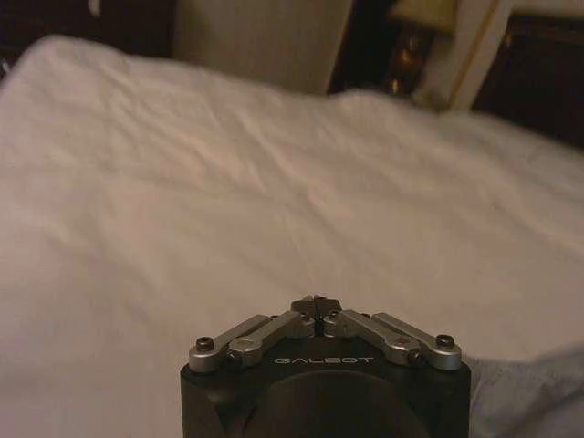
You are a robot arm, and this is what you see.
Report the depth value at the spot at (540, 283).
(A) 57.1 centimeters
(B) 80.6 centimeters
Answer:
(A) 57.1 centimeters
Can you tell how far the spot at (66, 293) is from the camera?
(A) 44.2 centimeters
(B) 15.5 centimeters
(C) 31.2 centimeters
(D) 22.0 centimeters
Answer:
(C) 31.2 centimeters
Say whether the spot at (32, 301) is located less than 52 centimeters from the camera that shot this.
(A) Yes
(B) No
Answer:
(A) Yes
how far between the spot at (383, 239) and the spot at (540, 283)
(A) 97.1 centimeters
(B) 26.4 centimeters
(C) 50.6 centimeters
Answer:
(B) 26.4 centimeters
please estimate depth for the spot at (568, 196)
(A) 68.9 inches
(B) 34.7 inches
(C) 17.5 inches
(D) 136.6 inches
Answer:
(B) 34.7 inches
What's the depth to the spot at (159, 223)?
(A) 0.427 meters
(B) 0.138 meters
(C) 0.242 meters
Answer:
(A) 0.427 meters
